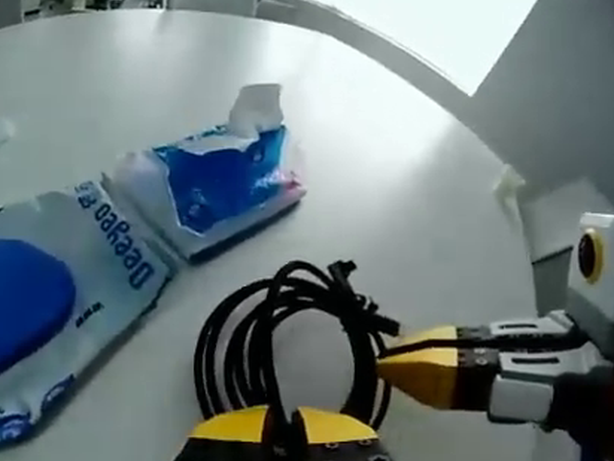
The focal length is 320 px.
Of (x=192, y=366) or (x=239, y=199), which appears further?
(x=239, y=199)

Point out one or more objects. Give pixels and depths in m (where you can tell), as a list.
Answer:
- coiled black cable [283, 328]
- blue tissue pack [216, 179]: 0.213 m
- white round table [418, 164]: 0.438 m

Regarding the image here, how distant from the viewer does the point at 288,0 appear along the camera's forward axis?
6.478 ft

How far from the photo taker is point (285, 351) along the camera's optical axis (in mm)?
179

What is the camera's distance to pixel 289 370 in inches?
6.76

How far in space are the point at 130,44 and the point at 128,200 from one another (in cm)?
39.5

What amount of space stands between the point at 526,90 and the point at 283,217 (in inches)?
72.90

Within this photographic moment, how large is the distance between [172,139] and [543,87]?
1906 mm

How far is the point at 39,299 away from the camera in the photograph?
12.8cm

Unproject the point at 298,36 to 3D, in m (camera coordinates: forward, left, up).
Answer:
(0.749, 0.020, 0.533)

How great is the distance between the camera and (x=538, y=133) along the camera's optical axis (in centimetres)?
139.5

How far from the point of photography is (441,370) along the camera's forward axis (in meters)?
0.124

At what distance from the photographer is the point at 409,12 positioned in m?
1.629

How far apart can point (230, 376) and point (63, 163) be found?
0.732 feet

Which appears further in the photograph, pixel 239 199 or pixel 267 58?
pixel 267 58

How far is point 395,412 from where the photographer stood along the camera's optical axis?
0.176m

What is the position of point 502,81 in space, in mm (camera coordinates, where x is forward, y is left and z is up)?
(1411, -1120, 883)

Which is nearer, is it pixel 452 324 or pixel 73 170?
pixel 73 170
